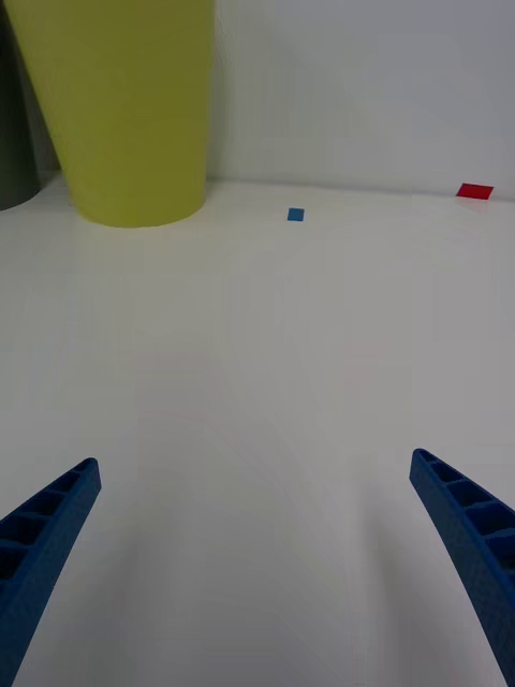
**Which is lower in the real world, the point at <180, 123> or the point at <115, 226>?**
the point at <115, 226>

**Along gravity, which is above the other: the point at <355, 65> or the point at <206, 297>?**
the point at <355, 65>

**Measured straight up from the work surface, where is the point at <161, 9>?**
19.3 centimeters

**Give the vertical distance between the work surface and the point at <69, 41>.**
16.9 centimeters

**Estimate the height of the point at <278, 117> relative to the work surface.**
8.5 centimeters

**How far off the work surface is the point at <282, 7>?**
19.7 centimeters

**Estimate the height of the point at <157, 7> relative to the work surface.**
19.5 centimeters

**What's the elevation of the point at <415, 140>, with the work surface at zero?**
7.0 centimeters

